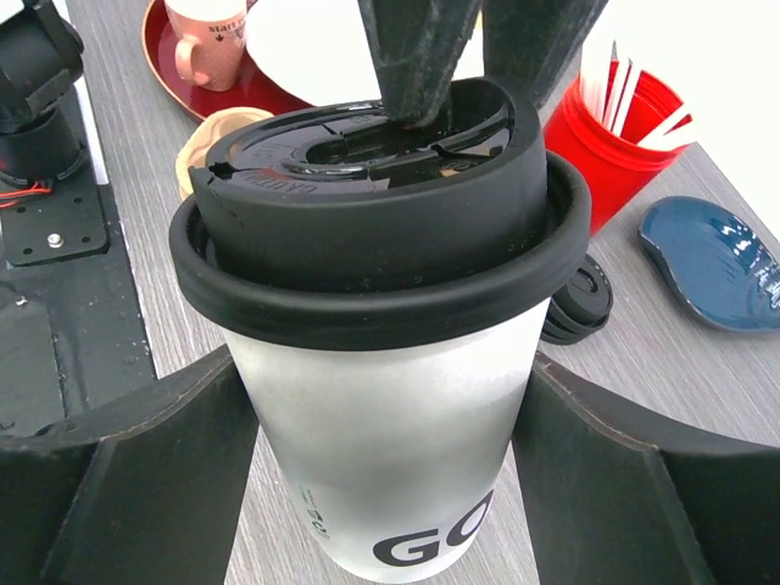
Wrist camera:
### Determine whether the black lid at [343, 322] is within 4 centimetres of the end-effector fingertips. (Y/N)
N.

